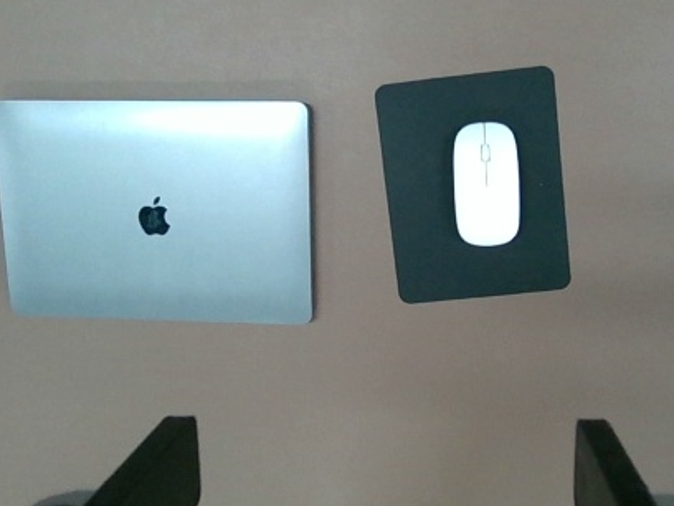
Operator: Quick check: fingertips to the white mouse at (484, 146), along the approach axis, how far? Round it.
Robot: 42 centimeters.
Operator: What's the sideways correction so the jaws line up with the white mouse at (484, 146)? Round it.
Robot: Right: 6 centimeters.
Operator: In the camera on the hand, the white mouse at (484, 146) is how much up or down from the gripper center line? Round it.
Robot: Up: 8 centimeters.
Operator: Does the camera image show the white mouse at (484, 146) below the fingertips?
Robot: No.
